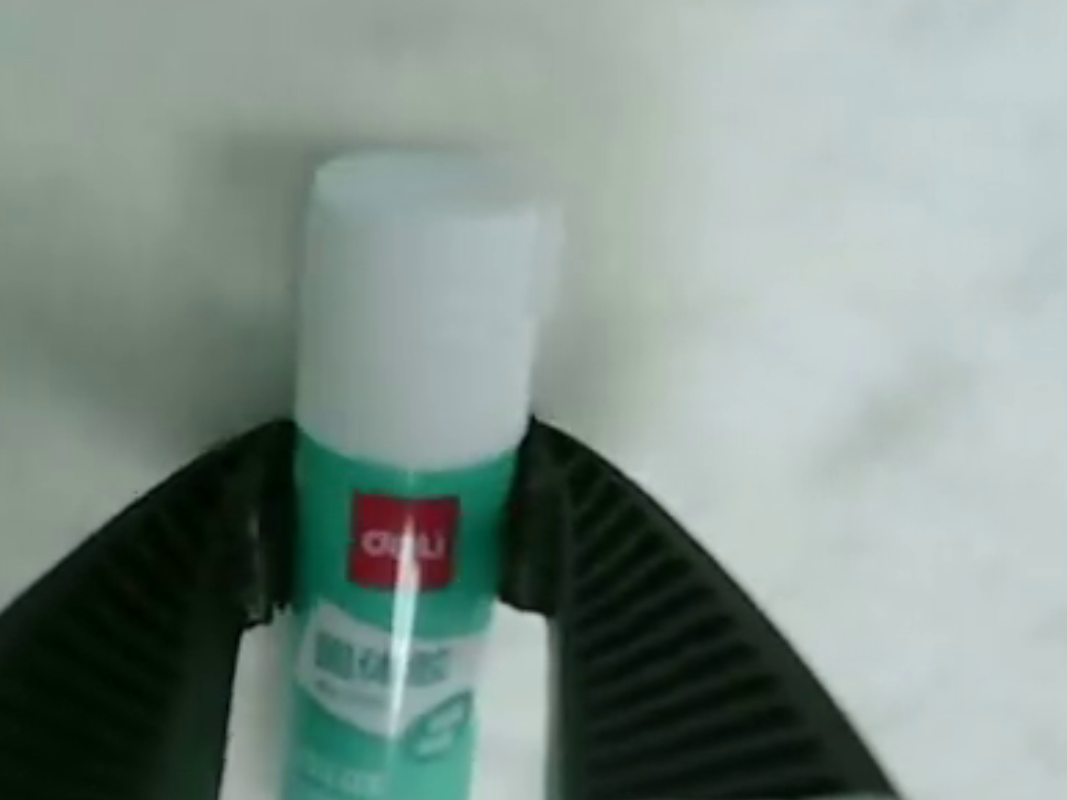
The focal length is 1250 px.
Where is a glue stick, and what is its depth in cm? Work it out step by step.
Position in the image: (409, 304)
Edges: (295, 559), (498, 575)
Apparent size = √((498 - 295)² + (575 - 559)²) = 204 px
True size ≈ 2.1 cm
Depth = focal length × true size / apparent size = 1250 × 2.1 / 204 = 12.9 cm
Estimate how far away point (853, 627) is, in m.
0.141
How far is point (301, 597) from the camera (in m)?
0.132
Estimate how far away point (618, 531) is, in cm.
11.4
